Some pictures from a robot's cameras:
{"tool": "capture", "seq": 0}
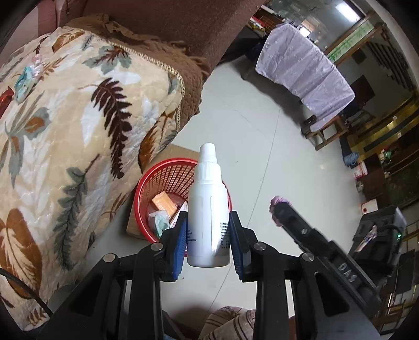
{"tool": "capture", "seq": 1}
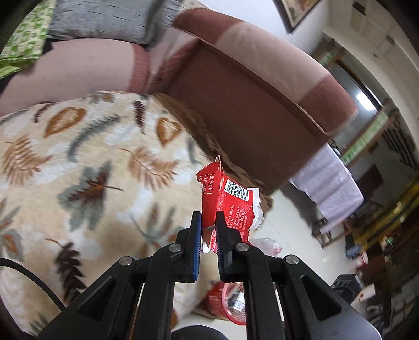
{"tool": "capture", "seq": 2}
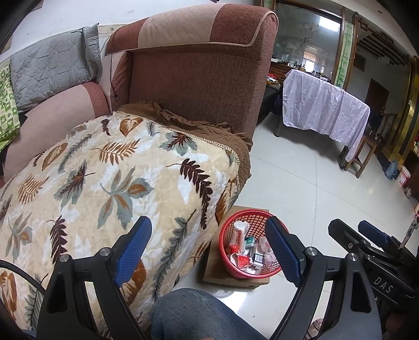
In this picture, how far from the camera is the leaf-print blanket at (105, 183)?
Approx. 34.4 cm

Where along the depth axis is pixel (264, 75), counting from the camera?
Approx. 50.2 cm

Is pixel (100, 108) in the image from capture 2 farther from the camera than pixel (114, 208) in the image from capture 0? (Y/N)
Y

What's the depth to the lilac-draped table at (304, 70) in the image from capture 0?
Approx. 101.3 cm

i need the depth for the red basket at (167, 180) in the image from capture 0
Approx. 41.0 cm

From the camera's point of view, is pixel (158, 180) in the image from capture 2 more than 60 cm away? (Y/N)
N

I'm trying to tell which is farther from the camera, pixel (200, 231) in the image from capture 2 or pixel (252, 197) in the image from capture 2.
Pixel (252, 197) in the image from capture 2

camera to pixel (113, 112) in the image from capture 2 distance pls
Approx. 66.2 cm

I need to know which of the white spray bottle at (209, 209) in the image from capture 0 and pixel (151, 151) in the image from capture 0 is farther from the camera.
Pixel (151, 151) in the image from capture 0

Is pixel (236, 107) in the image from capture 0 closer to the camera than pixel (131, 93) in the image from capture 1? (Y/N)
N

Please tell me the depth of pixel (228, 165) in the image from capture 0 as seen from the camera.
Approx. 82.7 cm

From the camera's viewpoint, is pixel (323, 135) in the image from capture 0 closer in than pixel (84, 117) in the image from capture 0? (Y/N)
N

